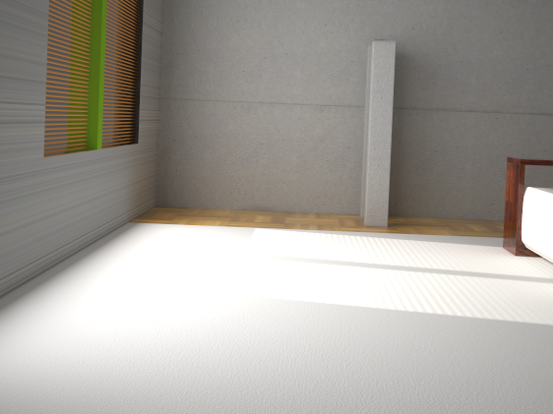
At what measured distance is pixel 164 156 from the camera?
8.81 m

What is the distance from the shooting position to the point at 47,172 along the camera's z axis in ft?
16.5

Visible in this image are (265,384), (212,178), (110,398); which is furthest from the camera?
(212,178)

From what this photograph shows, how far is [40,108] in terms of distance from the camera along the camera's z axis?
482cm

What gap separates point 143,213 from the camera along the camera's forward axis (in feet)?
26.8

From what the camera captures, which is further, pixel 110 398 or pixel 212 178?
pixel 212 178

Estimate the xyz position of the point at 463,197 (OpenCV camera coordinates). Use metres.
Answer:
(1.90, -0.10, 8.76)

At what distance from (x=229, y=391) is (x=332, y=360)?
57cm

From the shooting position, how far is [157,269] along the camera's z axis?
5.30 meters

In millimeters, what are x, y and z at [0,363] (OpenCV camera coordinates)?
(-1011, 570, 3287)

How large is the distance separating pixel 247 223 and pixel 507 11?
3.43 metres

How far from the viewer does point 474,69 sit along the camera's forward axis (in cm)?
862

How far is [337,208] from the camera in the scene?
881 cm

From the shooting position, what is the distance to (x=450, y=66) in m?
8.63

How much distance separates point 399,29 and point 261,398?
20.5 ft

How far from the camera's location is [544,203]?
5.76 meters

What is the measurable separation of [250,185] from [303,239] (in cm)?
207

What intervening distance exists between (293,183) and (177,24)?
6.50 feet

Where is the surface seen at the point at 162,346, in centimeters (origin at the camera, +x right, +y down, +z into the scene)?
(-46, 56, 359)

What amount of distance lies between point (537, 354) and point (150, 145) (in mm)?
5332

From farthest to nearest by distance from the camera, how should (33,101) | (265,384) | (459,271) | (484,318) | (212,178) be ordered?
(212,178) → (459,271) → (33,101) → (484,318) → (265,384)

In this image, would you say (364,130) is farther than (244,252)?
Yes

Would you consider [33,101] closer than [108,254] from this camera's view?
Yes
